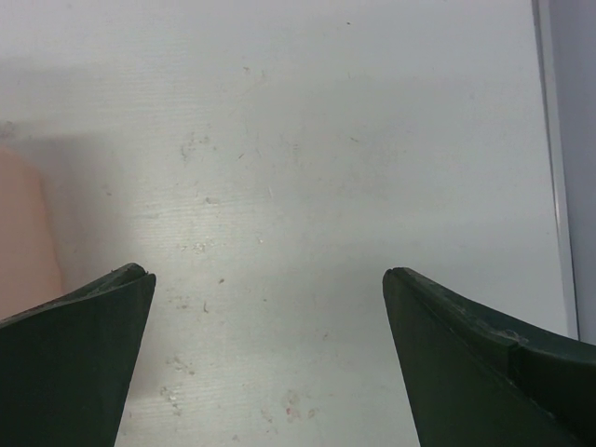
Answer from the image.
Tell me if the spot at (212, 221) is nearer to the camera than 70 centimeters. yes
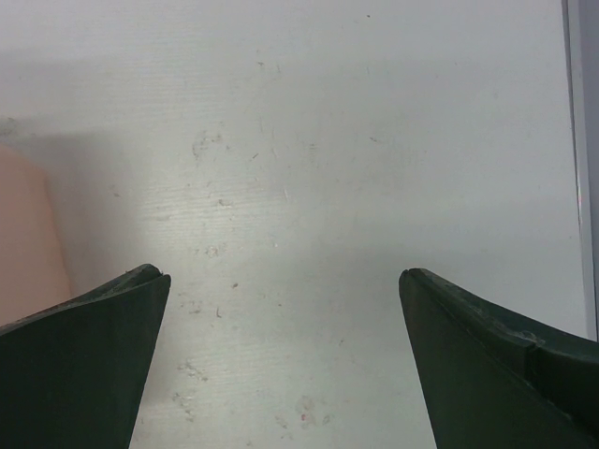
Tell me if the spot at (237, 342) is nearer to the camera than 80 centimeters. yes
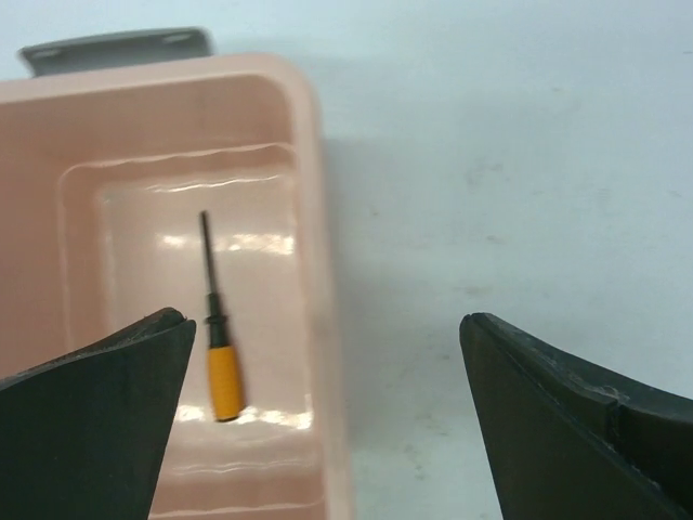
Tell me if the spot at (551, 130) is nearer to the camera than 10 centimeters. no
